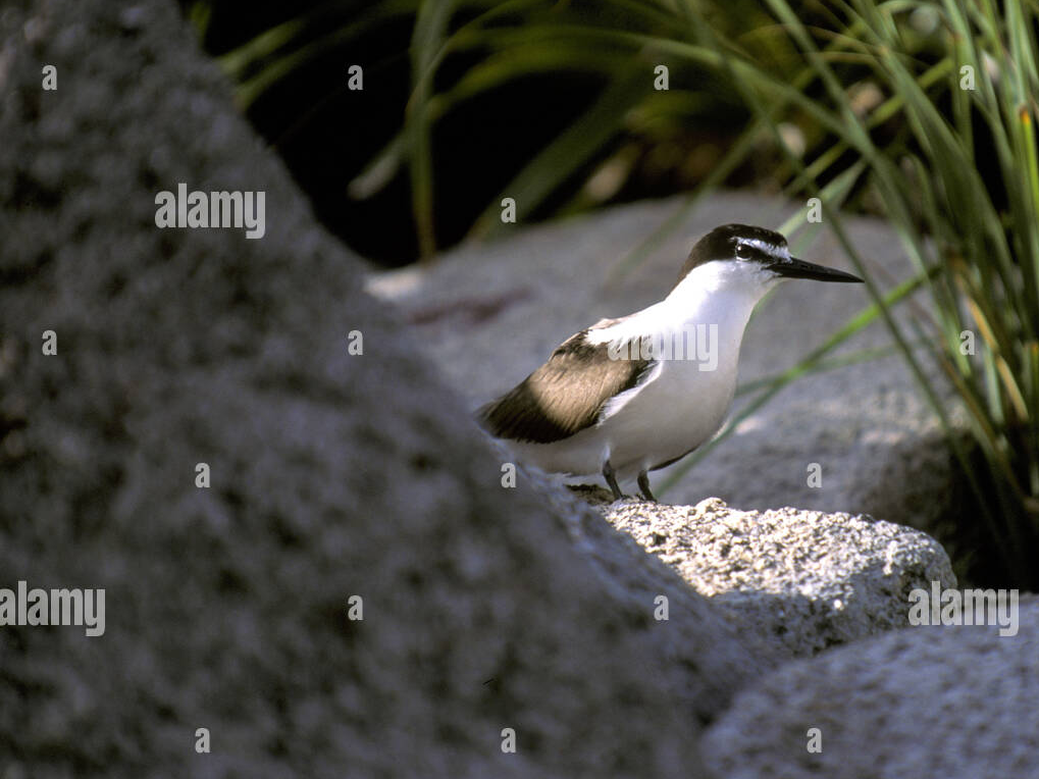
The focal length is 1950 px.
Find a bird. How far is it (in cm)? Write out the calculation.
Location: (650, 367)
Opposite edges: (525, 463), (790, 253)
Size in pixels = √((790 - 525)² + (463 - 253)²) = 338 px
Actual size ≈ 14.1 cm
Depth = focal length × actual size / size in pixels = 1950 × 14.1 / 338 = 81.3 cm
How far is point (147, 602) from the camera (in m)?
0.600
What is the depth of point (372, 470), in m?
0.606
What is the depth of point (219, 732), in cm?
59.9
